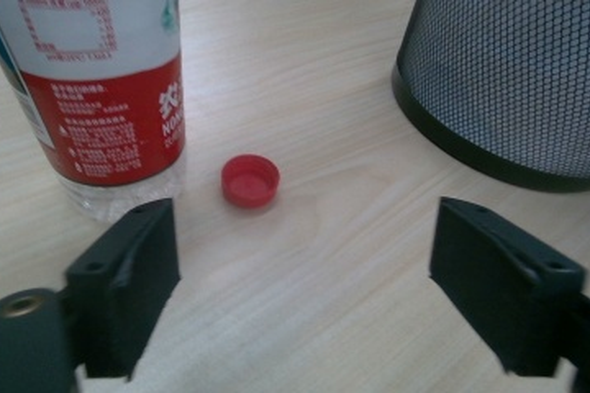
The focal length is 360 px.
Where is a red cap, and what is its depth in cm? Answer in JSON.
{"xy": [249, 171], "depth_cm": 21.1}
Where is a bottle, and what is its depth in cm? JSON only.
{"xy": [87, 53], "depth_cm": 10.7}
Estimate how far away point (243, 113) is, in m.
0.249
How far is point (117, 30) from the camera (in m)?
0.106
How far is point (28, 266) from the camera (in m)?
0.165
